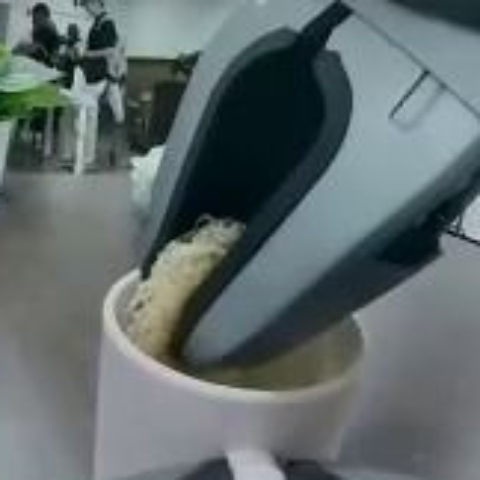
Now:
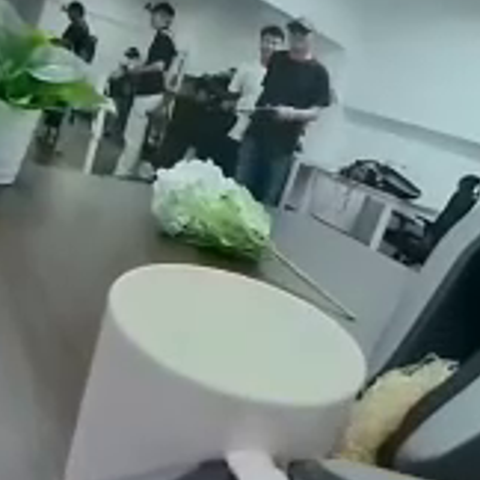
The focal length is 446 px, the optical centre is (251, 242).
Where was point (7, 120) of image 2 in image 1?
out of view
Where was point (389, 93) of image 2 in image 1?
hidden
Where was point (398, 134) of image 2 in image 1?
hidden
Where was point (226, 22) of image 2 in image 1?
out of view
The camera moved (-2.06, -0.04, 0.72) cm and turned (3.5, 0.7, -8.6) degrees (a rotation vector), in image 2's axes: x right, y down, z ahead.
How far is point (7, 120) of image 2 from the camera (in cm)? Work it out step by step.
Match in image 1: out of view, so can't triangulate
Depth ≈ 45.3 cm
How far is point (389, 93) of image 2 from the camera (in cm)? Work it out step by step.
Match in image 1: hidden, so can't triangulate
Depth ≈ 428.5 cm
